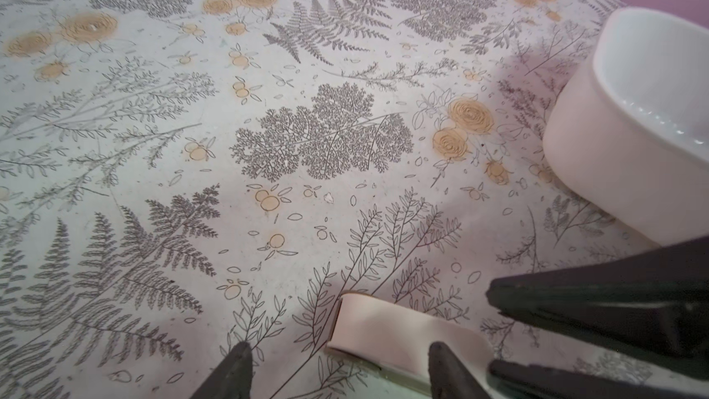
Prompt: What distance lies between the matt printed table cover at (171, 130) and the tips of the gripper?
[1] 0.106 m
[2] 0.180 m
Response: 2

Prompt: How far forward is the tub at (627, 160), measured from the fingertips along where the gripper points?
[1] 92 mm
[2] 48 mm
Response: 1

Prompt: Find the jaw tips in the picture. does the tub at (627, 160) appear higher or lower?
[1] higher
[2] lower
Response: 1

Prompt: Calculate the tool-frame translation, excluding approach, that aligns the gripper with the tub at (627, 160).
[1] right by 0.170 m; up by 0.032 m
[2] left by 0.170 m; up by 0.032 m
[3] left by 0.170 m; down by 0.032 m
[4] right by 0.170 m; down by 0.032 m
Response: 1

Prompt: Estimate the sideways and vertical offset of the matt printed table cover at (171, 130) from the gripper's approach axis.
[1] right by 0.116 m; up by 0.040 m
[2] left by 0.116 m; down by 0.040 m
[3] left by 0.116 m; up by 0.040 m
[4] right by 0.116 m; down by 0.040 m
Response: 3

